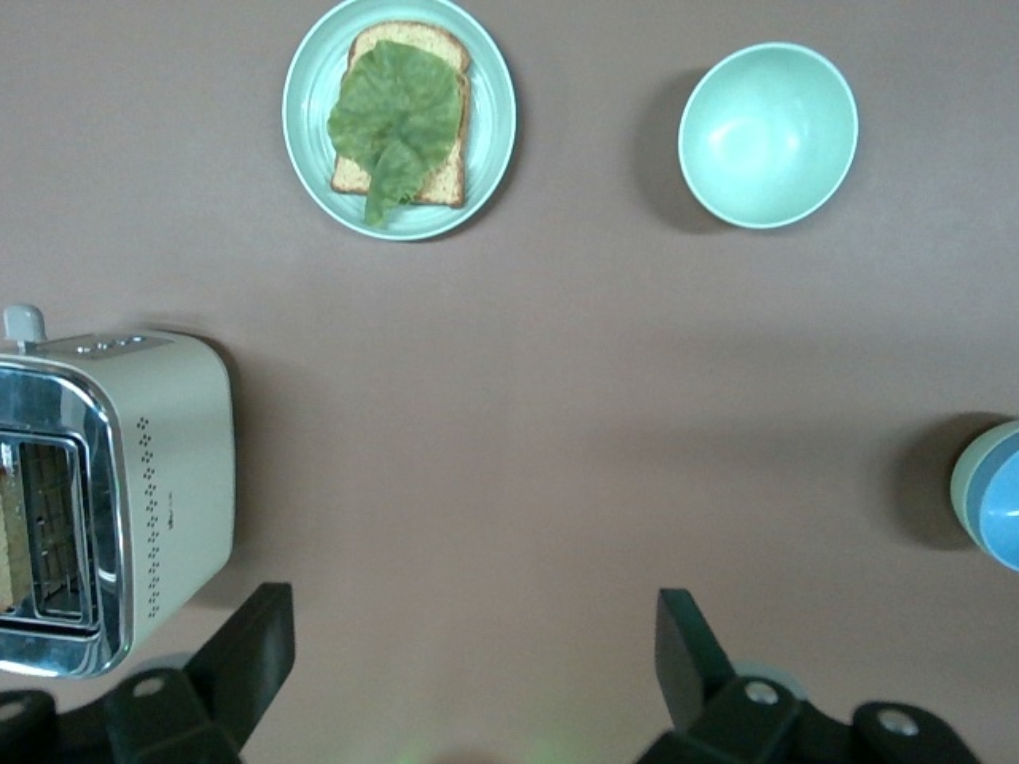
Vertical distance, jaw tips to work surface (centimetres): 42
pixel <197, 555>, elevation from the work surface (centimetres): 8
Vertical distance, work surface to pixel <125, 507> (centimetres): 17
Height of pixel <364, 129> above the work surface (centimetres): 3
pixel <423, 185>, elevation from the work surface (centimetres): 3
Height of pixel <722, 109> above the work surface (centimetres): 2
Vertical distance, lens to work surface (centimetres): 57
